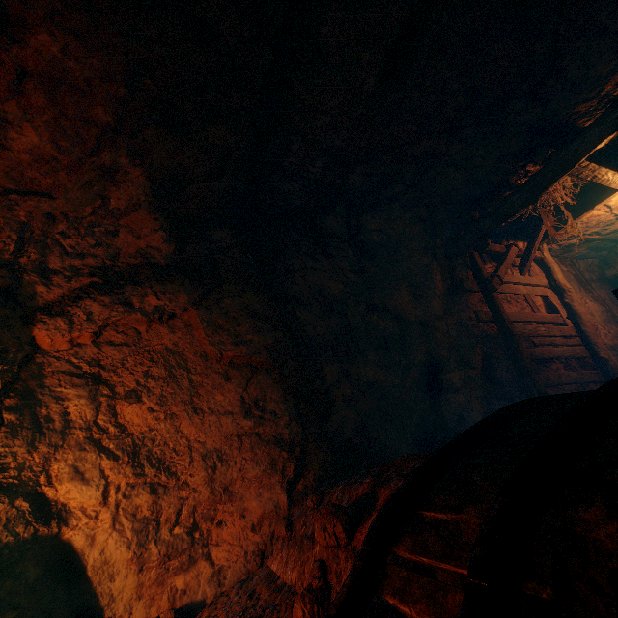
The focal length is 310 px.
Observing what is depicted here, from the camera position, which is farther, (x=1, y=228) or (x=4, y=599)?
(x=1, y=228)

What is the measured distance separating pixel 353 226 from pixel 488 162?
8.60 ft

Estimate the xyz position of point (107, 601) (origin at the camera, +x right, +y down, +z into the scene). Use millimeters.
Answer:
(-1973, 2862, 3027)

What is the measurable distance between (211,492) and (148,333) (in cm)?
204

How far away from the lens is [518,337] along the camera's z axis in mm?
5805

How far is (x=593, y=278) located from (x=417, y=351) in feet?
26.0

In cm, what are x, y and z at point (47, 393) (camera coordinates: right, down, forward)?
(-283, 91, 335)

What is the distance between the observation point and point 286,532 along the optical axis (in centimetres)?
287

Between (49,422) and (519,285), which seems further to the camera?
(519,285)

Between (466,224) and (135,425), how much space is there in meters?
6.98

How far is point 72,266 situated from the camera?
3.86 meters

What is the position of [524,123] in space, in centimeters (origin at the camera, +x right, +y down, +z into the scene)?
(350, -302, 502)

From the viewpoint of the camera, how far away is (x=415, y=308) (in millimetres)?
6109

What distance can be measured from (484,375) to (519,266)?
3.08m

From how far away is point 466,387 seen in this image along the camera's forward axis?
229 inches

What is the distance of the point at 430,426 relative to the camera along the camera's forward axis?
17.0 ft

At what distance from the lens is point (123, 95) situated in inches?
119

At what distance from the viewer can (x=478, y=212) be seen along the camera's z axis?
6.80 m

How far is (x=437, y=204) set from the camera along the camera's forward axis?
21.2 ft

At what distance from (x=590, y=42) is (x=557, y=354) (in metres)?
5.18

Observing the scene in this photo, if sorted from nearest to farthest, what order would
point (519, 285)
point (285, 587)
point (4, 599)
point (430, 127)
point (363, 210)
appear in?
point (285, 587)
point (4, 599)
point (430, 127)
point (363, 210)
point (519, 285)

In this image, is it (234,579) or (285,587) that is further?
(234,579)

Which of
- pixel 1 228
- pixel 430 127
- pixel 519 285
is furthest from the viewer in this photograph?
pixel 519 285
